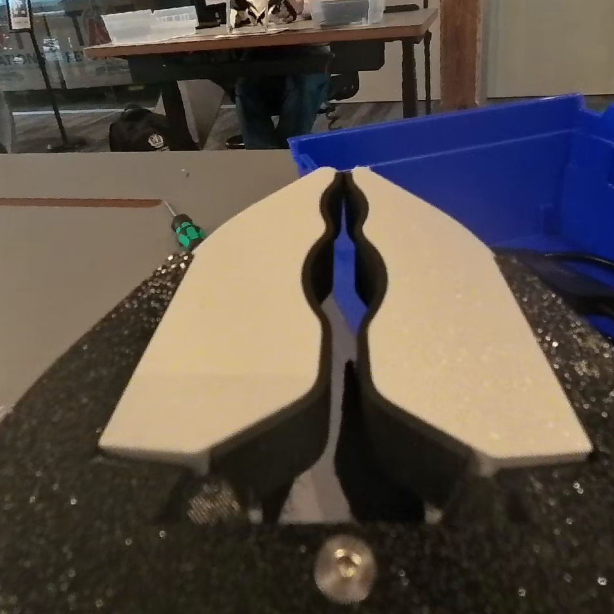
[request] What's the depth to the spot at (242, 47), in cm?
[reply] 158.7
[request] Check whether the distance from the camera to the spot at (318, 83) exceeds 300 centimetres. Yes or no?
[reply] No
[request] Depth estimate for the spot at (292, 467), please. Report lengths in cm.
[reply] 8.0
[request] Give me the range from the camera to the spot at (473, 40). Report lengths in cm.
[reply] 211.6
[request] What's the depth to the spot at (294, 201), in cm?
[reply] 10.9
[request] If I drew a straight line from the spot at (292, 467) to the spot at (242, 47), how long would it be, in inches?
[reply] 69.3
